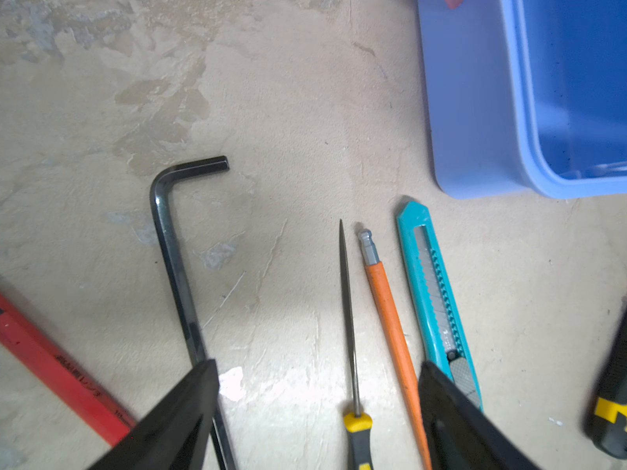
Q1. To swap the places of the black hex key located at (176, 261) and the loose file located at (348, 310), which way in the image must the black hex key located at (176, 261) move, right or left?
(1) right (2) left
A1. 1

Q2. To push the loose file located at (348, 310) closer to the black hex key located at (176, 261), which way in the camera image should the gripper shove it, left or right?
(1) left (2) right
A2. 1

Q3. Looking through the wrist camera, on which side of the gripper would you find the orange hex key located at (392, 326): left or right?
(1) left (2) right
A3. 2

